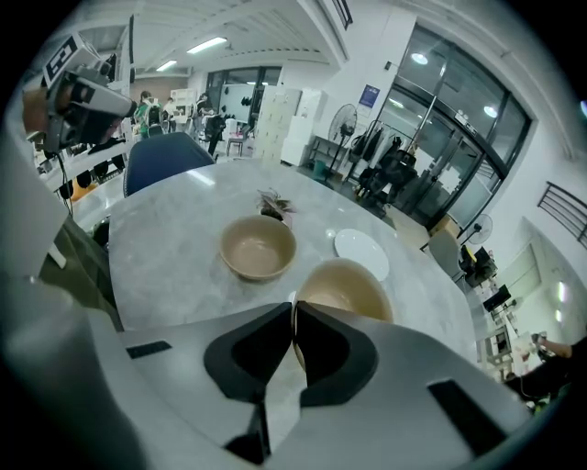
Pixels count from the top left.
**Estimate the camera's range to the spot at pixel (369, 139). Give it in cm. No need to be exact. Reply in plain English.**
235 cm or so.

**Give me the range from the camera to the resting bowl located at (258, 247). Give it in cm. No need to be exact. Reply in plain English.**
Close to 25 cm.

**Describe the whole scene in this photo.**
A gripper reaches over a pale, glossy table that holds tan bowls, a white plate and a small plant-like object. Behind the table is a bright, white-walled workspace with a dark blue chair, pale cabinets, fans and large dark-framed windows. A few people and some equipment are visible in the background.

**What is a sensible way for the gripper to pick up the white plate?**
Grip it gently by the rim and keep it level.

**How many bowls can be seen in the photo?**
Two bowls.

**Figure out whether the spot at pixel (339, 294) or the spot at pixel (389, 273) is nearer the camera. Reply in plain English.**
The spot at pixel (339, 294) sits closer.

